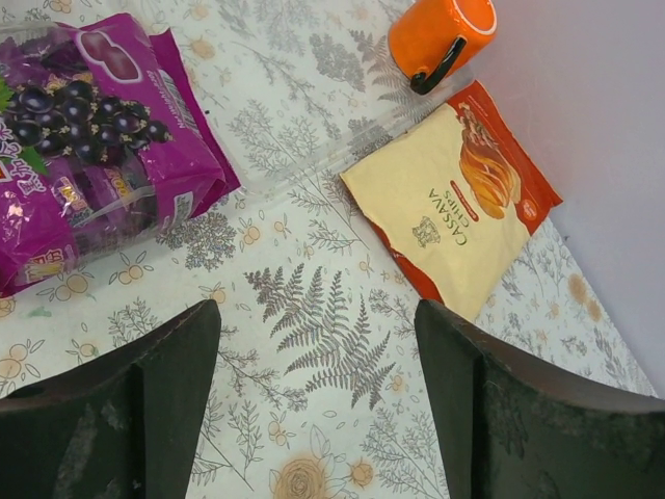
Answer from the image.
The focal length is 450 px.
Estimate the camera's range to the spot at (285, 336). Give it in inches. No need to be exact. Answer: 14in
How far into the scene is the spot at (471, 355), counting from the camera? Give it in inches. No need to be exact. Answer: 4in
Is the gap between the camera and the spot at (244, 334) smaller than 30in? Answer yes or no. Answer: yes
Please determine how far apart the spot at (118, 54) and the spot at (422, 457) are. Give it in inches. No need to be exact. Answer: 15in
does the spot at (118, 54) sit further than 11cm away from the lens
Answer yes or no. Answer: yes
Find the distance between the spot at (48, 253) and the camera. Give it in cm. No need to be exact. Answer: 23cm
